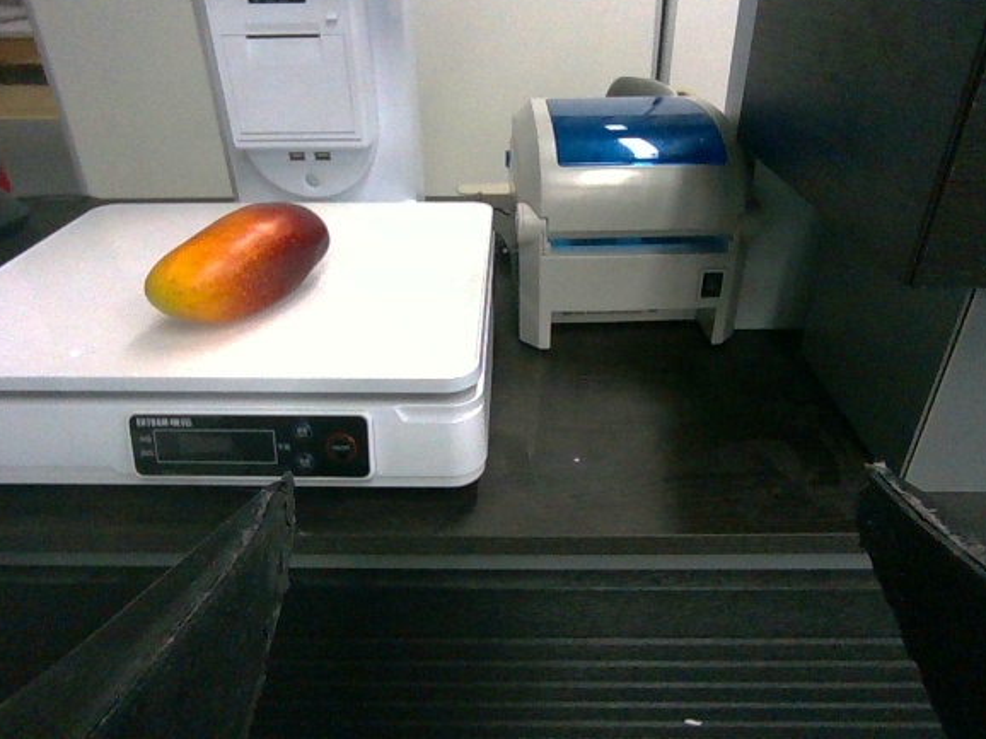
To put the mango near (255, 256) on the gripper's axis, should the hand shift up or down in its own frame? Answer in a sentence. Move down.
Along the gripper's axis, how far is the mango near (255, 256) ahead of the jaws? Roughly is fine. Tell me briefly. 29 cm forward.
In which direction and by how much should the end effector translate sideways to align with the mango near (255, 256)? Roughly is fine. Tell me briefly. Estimate: 16 cm to the left.
